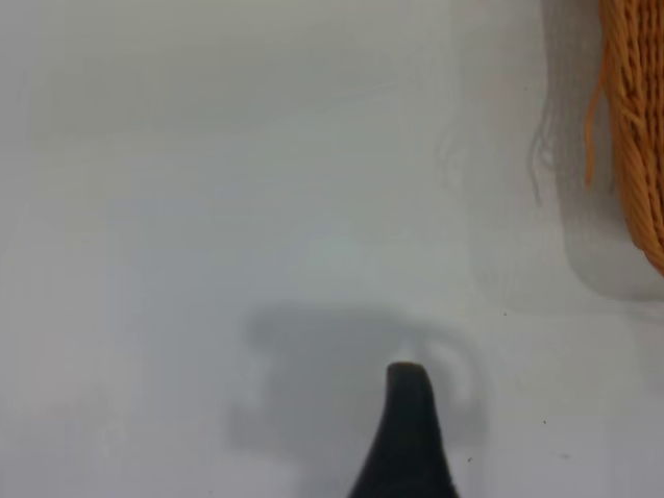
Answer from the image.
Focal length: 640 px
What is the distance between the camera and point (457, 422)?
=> Point (457, 422) sits about 40.9 centimetres away.
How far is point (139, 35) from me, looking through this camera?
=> Roughly 46.1 centimetres.
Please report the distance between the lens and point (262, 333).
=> Its depth is about 42.6 centimetres.
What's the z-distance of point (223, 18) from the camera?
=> About 45.7 centimetres from the camera.
